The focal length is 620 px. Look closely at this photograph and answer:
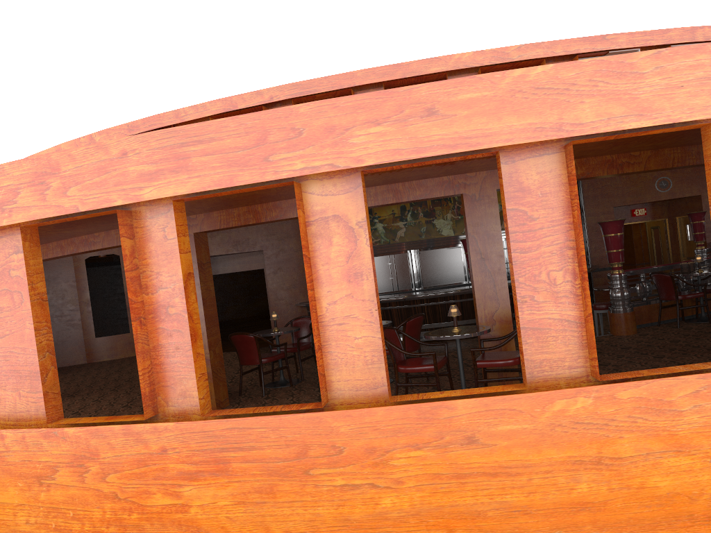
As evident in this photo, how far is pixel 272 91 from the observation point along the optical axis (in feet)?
21.9

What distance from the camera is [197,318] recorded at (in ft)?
13.7

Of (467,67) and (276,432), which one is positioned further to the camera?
(467,67)

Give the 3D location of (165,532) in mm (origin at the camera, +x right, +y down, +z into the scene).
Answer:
(-1271, 1725, 4121)

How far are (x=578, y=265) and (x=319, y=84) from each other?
3812mm

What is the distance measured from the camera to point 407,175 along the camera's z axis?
5.87 meters

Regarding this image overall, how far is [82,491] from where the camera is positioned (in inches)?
169

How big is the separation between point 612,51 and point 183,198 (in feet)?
16.3

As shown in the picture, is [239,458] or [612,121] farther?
[239,458]

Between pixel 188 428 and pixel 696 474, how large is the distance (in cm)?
312

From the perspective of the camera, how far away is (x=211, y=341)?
7.09m

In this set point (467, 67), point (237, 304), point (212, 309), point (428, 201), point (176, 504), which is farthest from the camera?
point (237, 304)

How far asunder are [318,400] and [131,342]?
827 cm

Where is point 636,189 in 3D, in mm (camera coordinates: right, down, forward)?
(7109, -2176, 15583)

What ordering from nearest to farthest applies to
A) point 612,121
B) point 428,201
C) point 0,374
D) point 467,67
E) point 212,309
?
point 612,121 → point 0,374 → point 467,67 → point 212,309 → point 428,201

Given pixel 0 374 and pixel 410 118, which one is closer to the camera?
pixel 410 118

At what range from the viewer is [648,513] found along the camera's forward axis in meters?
3.63

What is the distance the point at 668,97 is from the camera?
3.55 m

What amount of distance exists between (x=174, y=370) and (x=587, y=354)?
9.00 feet

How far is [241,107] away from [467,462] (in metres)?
4.70

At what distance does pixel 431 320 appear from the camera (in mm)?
13037

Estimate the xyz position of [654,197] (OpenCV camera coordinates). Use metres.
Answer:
(7.49, -1.95, 15.43)

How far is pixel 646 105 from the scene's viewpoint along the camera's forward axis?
11.7 ft
